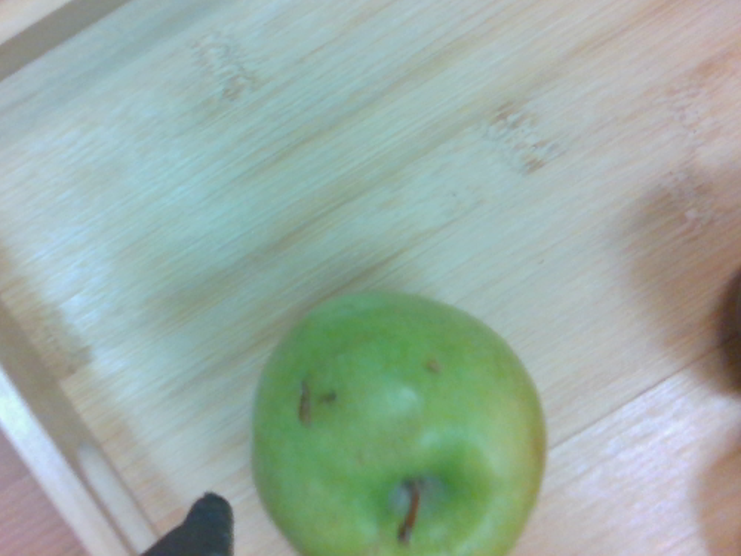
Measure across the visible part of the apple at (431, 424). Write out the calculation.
Physical span ≈ 5.9 cm
Opposite edges: (254, 424), (544, 424)
Span in the image = 544 - 254 = 290 px
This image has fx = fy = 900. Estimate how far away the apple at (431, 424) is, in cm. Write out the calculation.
Distance = focal length × physical span / span in the image = 900 × 5.9 / 290 = 18.3 cm
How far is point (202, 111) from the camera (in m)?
0.234
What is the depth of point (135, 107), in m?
0.233
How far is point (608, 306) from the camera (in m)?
0.236
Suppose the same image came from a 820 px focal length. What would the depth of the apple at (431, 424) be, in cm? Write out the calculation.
Distance = focal length × physical span / span in the image = 820 × 5.9 / 290 = 16.7 cm
